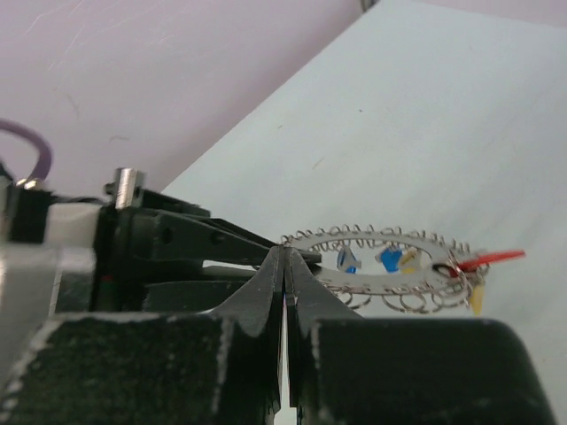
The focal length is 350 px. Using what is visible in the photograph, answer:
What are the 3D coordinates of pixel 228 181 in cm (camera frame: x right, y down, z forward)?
(-11.1, -6.3, 64.8)

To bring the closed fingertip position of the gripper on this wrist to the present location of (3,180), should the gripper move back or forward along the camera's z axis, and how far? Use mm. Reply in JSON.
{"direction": "forward", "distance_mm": 19}

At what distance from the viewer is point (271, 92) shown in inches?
30.81

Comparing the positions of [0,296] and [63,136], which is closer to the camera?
[0,296]

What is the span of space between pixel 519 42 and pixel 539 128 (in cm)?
17.5

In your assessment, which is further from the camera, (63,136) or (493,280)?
(63,136)

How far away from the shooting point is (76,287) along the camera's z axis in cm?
10.7

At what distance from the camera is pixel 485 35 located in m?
0.556

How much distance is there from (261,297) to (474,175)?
1.430 ft

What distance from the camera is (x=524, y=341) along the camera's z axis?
331mm

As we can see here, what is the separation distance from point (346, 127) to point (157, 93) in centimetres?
36.8

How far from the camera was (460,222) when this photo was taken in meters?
0.418

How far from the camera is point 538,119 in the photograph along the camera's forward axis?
1.454ft

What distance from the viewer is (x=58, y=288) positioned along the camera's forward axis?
0.103 meters

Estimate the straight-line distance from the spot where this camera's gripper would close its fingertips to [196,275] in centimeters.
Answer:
5.7

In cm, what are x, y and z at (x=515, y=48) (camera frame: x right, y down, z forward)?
(34.3, -25.1, 51.6)

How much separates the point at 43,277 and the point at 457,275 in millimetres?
199

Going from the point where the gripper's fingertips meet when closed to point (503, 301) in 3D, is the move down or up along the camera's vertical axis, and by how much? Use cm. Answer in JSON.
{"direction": "down", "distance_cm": 7.3}

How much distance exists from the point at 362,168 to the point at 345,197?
55 millimetres

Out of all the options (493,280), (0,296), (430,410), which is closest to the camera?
(430,410)

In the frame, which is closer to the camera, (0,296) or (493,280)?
(0,296)

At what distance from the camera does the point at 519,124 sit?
451mm

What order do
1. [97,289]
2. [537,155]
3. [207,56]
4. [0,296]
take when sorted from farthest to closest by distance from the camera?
[207,56]
[537,155]
[97,289]
[0,296]

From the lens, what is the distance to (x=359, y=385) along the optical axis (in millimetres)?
30

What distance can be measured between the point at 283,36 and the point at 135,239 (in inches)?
27.34

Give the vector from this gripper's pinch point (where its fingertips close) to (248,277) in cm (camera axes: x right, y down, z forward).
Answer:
(-2.0, 1.8, 4.1)

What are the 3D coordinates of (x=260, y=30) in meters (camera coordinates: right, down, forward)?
(-0.055, -0.373, 0.697)
